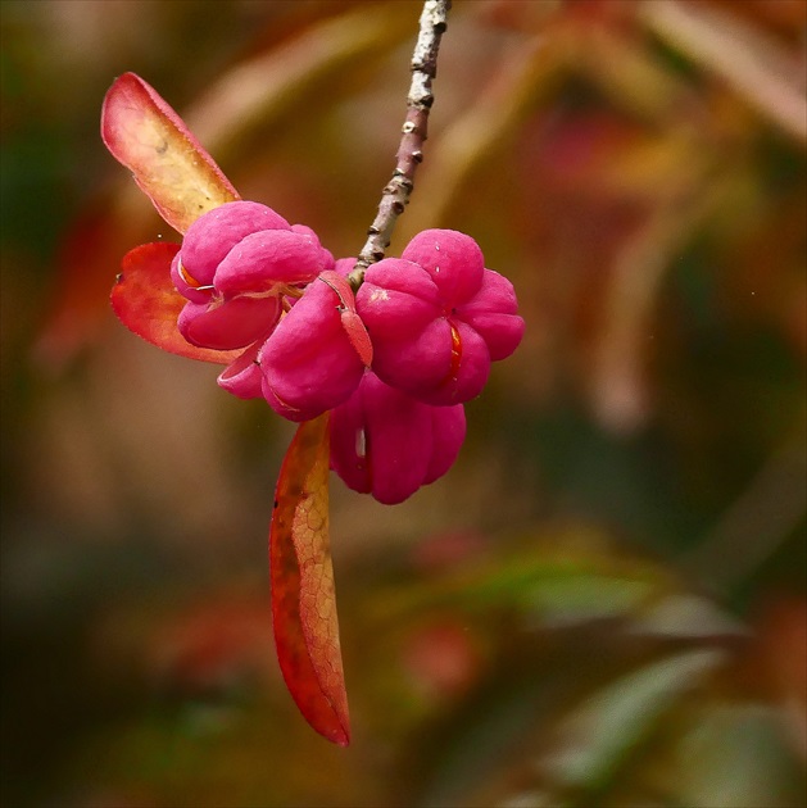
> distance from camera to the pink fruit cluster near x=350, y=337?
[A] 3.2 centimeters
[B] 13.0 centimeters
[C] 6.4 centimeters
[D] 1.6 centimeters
B
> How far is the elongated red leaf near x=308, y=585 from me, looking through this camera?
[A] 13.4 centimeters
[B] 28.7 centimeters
A
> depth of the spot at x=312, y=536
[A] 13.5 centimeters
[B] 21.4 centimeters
A
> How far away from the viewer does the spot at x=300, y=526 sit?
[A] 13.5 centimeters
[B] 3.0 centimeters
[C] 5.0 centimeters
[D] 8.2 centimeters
A
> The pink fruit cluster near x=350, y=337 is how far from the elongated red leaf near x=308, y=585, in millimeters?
20 millimeters
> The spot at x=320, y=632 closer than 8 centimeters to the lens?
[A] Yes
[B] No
B
